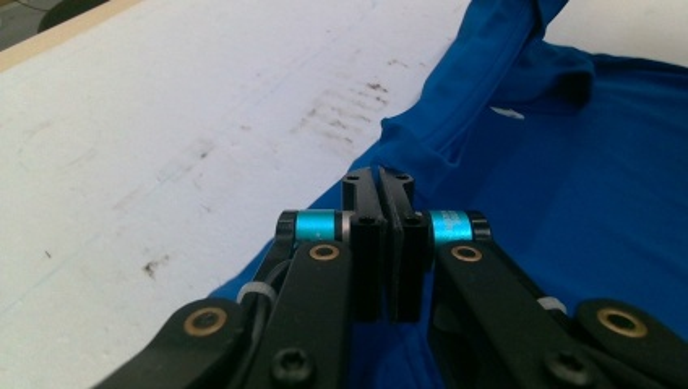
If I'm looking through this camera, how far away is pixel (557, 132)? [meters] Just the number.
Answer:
0.216
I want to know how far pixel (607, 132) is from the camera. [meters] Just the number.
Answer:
0.213
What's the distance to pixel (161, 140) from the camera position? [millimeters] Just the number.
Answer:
230
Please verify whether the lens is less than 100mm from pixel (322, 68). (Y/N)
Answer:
N.
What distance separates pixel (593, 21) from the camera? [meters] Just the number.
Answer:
0.292
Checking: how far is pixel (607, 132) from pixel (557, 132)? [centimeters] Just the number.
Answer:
2.9
